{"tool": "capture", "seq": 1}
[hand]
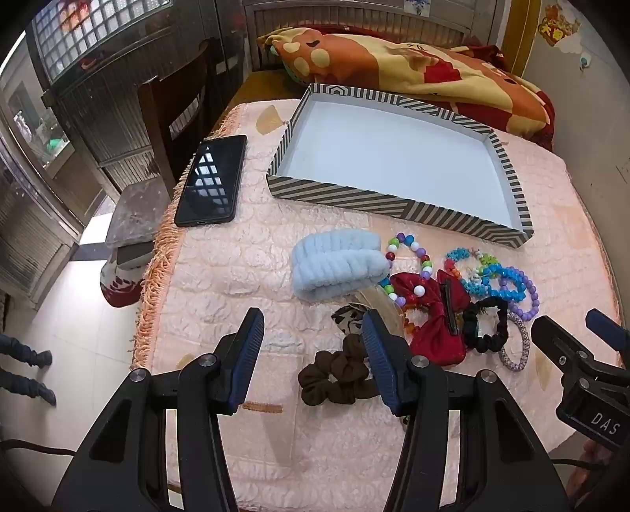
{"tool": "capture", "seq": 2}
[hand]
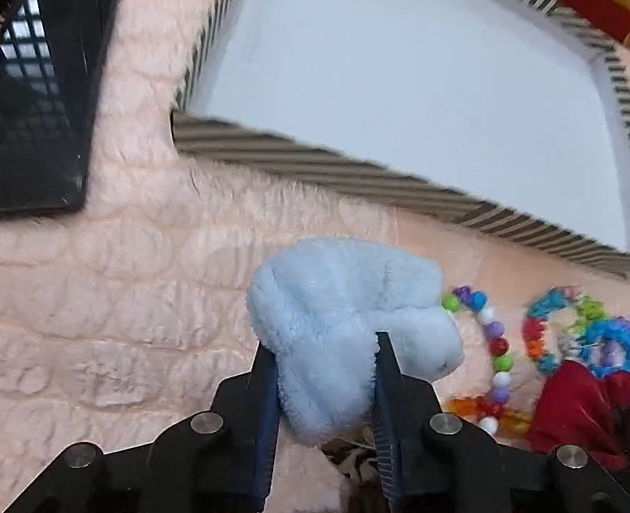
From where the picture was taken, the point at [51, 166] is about 6.3 in away.
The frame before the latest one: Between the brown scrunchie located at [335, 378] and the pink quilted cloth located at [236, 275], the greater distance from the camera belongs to the pink quilted cloth.
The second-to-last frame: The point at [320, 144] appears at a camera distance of 11.9 in.
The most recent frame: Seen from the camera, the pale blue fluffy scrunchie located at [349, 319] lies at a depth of 4.2 in.
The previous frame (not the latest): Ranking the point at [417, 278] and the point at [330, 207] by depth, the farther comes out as the point at [330, 207].
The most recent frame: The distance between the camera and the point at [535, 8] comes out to 11.0 in.
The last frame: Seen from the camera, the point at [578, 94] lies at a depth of 11.8 in.
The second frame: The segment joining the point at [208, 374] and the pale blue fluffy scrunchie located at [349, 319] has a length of 3.2 in.
